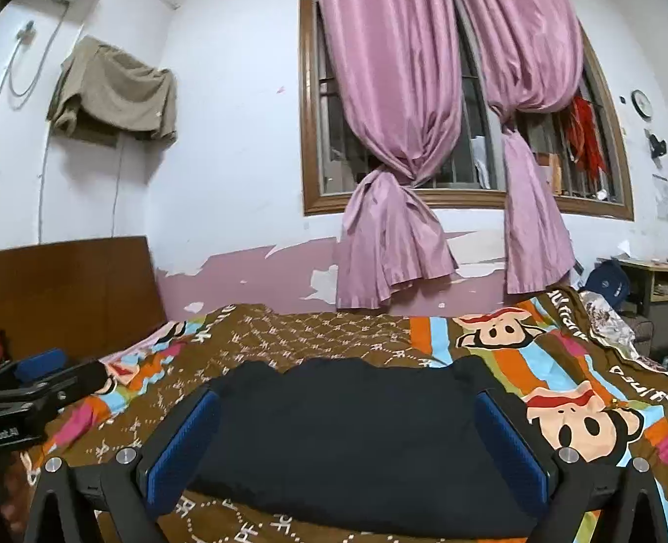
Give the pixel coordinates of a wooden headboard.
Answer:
(57,297)

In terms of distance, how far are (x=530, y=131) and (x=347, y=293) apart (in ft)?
4.009

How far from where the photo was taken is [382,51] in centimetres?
109.3

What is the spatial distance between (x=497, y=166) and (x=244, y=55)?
4.561 feet

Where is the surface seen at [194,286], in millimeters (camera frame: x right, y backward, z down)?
(-710, -1425, 64)

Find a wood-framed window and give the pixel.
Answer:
(450, 198)

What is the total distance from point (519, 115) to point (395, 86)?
655 mm

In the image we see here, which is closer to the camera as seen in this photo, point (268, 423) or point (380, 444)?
point (380, 444)

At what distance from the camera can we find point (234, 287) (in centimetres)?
139.0

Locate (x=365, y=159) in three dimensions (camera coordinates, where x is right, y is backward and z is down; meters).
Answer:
(0.134, -1.295, -0.509)

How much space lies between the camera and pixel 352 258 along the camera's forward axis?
123.7 centimetres

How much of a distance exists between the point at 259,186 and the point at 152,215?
65.6 cm

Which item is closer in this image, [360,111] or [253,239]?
[360,111]

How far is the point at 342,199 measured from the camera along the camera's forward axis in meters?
1.274

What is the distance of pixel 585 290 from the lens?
962 millimetres

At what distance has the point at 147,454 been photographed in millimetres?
62

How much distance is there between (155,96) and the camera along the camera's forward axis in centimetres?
120.4

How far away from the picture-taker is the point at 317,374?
1.437 ft

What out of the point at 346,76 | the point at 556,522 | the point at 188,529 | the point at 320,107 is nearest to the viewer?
the point at 556,522
